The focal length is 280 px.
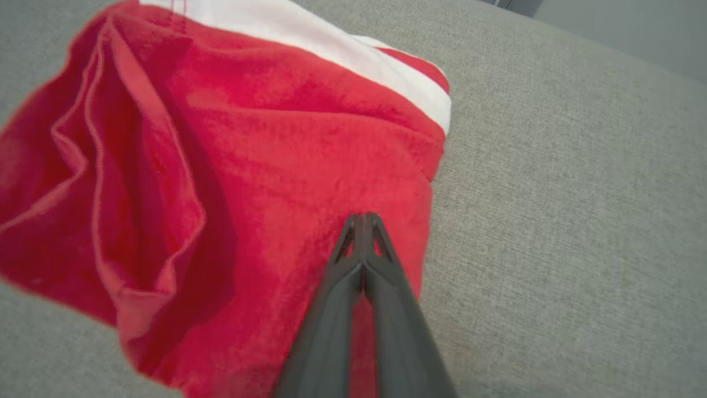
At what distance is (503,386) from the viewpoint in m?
0.118

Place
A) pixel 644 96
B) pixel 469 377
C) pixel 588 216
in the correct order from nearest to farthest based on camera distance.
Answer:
pixel 469 377 → pixel 588 216 → pixel 644 96

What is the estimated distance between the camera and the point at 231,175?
127mm

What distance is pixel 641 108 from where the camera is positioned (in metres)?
0.174

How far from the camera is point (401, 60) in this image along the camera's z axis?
0.142 metres

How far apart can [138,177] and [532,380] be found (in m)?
0.195

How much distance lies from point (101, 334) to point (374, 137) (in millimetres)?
152

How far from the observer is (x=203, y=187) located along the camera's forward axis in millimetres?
124

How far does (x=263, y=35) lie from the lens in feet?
0.433

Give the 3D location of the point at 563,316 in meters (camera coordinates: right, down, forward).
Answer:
(0.098, 0.055, 0.127)

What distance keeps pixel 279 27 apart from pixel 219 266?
0.114m

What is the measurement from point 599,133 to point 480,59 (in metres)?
0.085

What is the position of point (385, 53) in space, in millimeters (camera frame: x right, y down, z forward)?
(17, -73, 141)

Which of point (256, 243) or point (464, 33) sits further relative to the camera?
point (464, 33)

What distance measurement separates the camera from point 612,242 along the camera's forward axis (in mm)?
140

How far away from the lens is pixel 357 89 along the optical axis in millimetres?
128

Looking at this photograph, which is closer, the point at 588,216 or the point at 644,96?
the point at 588,216

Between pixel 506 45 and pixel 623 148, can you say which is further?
pixel 506 45

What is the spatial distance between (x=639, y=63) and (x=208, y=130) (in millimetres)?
293

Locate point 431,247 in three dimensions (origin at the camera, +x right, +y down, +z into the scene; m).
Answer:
(0.038, 0.023, 0.134)

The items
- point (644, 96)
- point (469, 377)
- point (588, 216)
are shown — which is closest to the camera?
point (469, 377)

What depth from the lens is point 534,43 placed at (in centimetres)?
19.1

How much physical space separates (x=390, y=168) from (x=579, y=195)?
10.9cm
